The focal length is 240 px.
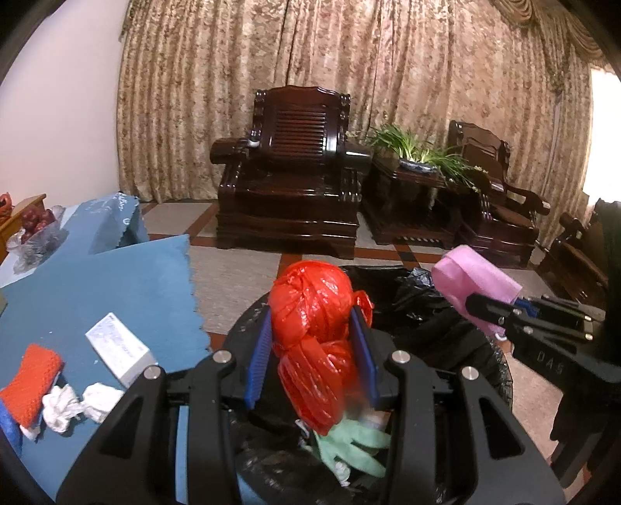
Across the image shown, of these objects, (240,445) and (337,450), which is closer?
(240,445)

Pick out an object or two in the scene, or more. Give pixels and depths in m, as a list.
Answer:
- knotted red plastic bag [314,330]: 0.108 m
- white box [120,346]: 0.200 m

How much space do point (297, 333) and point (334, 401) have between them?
37mm

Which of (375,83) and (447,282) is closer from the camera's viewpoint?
(447,282)

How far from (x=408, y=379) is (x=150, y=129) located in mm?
2529

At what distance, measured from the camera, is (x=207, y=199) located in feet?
6.815

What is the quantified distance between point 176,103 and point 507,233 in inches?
114.96

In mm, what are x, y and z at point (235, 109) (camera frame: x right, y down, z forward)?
(-642, -1216, 1660)

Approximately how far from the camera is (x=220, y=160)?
115.0cm

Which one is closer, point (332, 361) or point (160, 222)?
point (332, 361)

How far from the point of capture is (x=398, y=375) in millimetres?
67

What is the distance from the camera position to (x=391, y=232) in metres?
1.523

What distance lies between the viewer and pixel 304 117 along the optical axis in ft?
5.110

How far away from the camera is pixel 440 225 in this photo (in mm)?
1638

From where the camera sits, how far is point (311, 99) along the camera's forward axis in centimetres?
151.4

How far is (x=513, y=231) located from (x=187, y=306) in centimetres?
196.7

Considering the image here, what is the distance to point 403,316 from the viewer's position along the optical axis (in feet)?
1.105

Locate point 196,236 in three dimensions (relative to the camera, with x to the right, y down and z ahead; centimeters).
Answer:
(-78.2, -12.4, 147.8)
